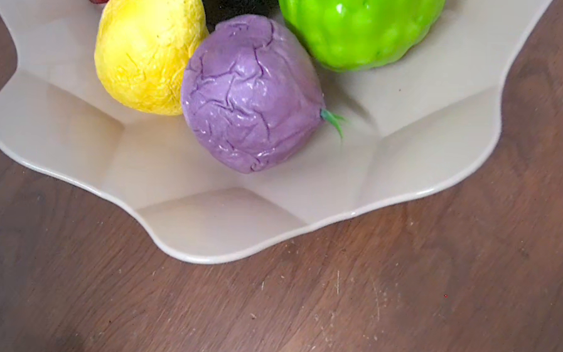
In this picture, how far from the camera is point 207,346? 20.3cm.
What is the Euclidean distance between point 503,272 and point 354,342? 7.6cm.
I'm wondering how far point 524,348 is from point 295,344. 10.4cm.
Between point 524,348 and point 90,281, which is nearer the lens? Point 524,348.
